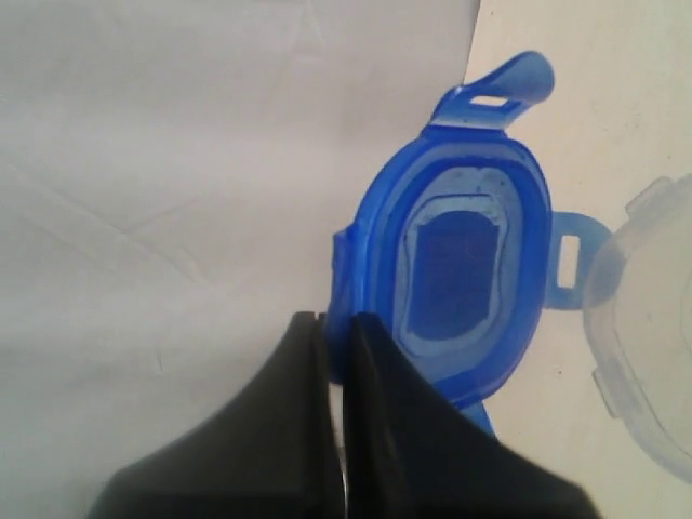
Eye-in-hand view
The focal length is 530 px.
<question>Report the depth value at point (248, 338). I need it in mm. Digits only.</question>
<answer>521</answer>
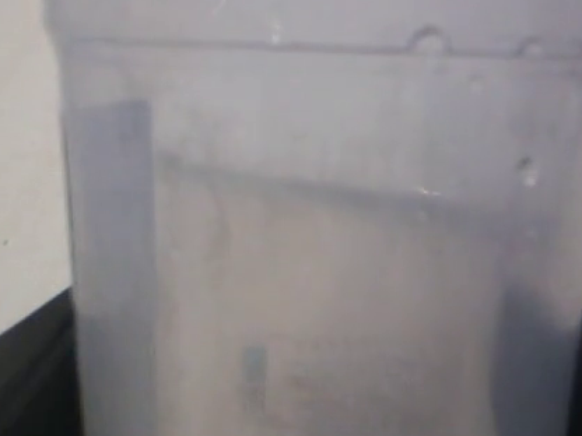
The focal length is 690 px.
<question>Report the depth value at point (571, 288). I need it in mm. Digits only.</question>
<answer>206</answer>
